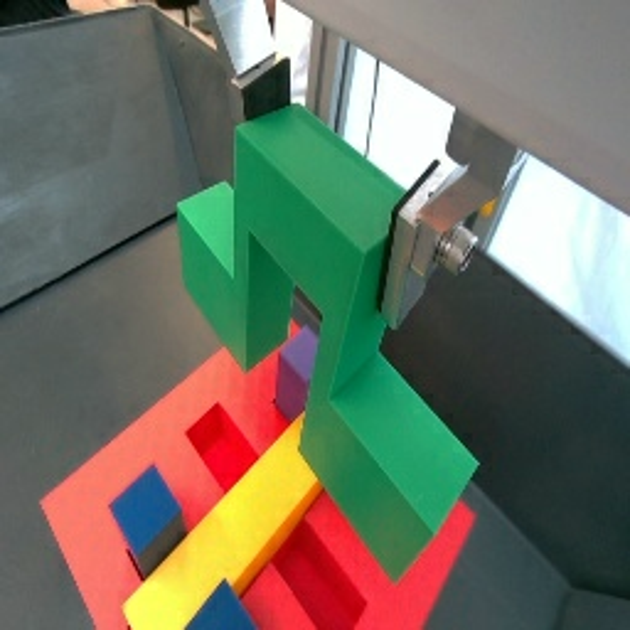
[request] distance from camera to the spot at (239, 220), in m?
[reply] 0.146 metres
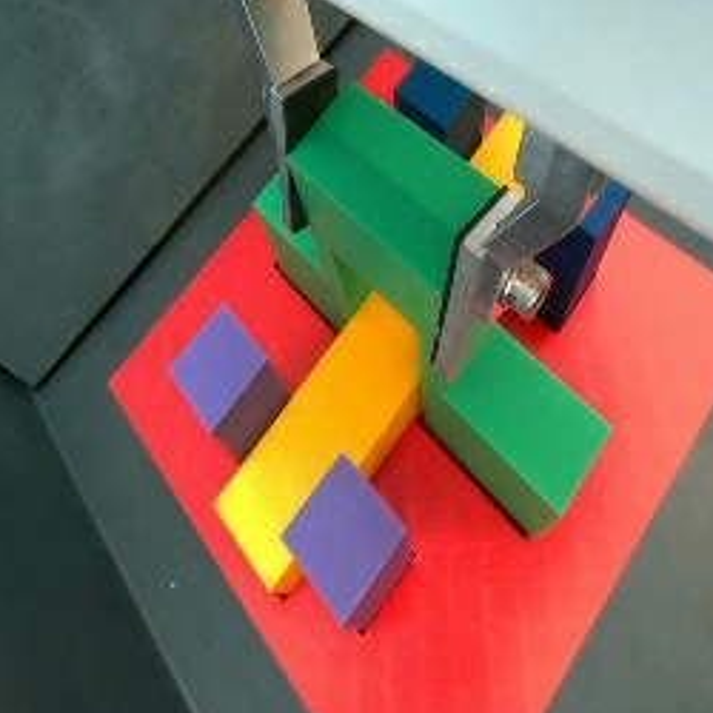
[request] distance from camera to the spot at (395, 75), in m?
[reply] 0.281 metres
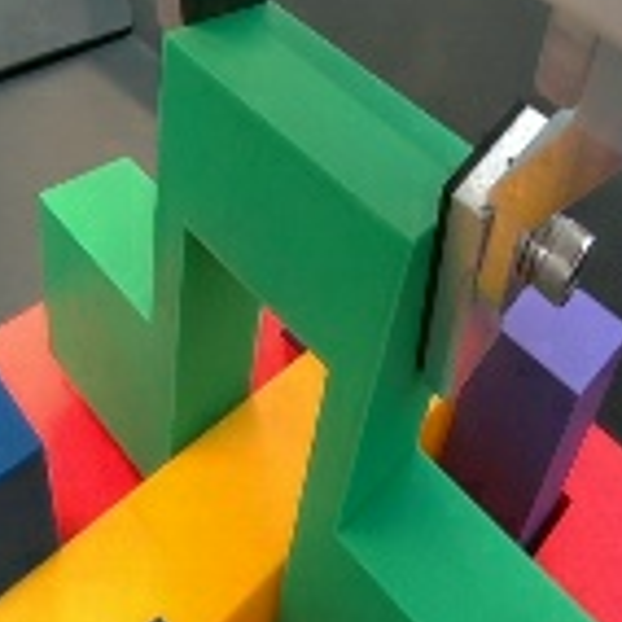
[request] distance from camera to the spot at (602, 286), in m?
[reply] 0.307 metres
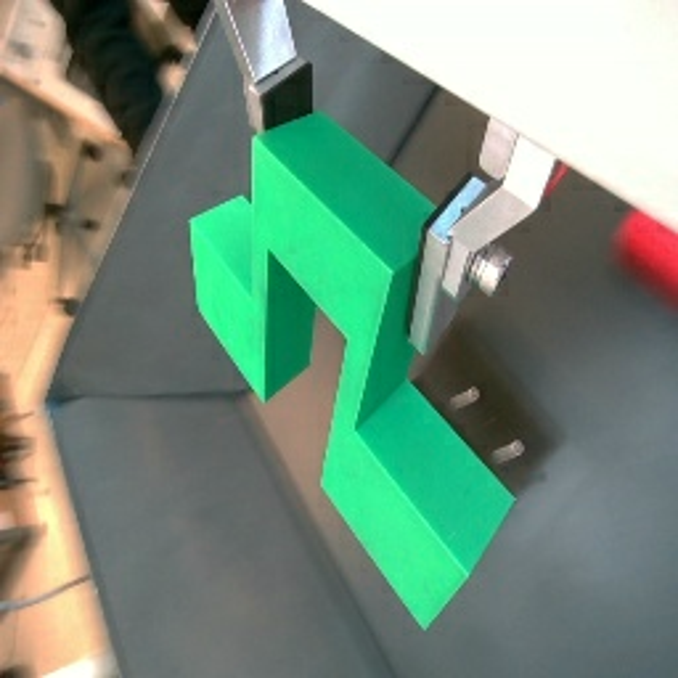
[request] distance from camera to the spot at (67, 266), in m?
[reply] 2.030 metres
